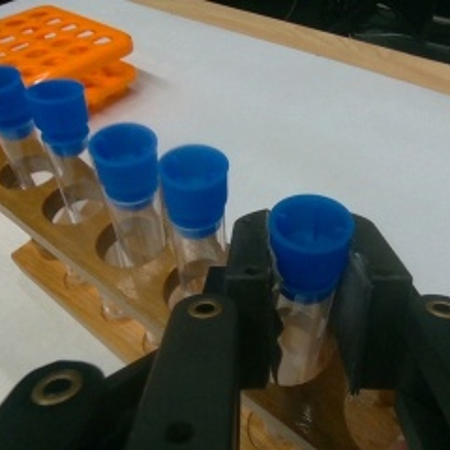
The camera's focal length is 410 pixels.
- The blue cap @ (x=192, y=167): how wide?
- About 1.2cm
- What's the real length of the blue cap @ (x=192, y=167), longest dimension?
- About 1.8cm
